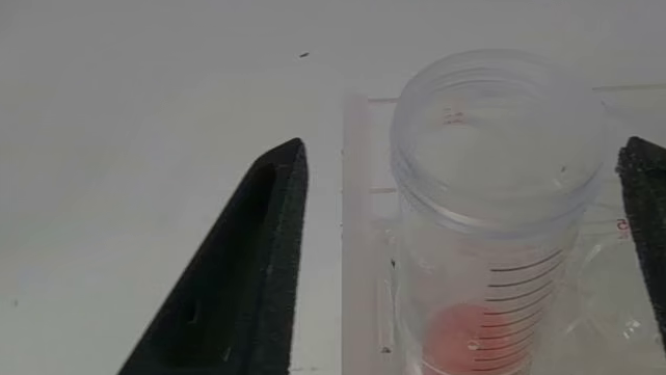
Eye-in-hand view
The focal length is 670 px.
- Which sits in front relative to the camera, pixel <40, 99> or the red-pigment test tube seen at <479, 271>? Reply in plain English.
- the red-pigment test tube seen at <479, 271>
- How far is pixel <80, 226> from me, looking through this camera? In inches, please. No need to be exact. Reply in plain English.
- Maybe 10 inches.
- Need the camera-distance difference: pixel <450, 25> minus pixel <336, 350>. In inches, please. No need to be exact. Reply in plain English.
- By about 3 inches.
